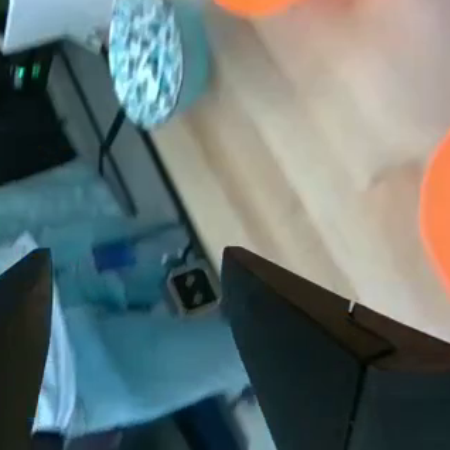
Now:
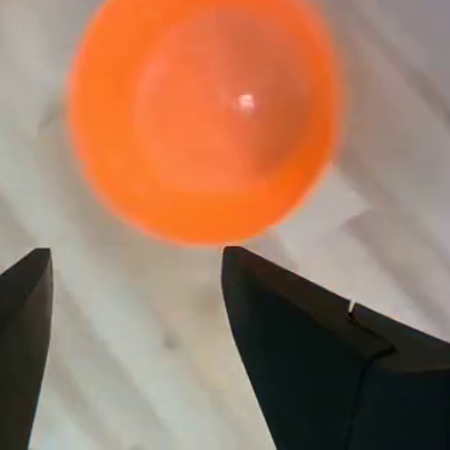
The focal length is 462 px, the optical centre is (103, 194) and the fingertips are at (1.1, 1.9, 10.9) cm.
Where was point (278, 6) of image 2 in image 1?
out of view
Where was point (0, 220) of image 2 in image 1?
[305, 240]
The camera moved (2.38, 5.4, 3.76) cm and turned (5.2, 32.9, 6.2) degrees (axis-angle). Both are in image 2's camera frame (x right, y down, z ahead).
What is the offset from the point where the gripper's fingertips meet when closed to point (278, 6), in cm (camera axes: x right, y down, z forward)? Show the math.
In image 1: out of view, so can't triangulate
Depth: about 19.1 cm
Right of the camera = (x - centre x) * depth / focal length = (278 - 103) * 19.1 / 462 = 7.2 cm
Down from the camera = (y - centre y) * depth / focal length = (6 - 194) * 19.1 / 462 = -7.8 cm
Offset = (right, down, depth) - fingertips = (7.2, -7.8, 19.1) - (1.1, 1.9, 10.9) = (6.1, -9.7, 8.2) cm
If I closed now, would that point be between the fingertips? no
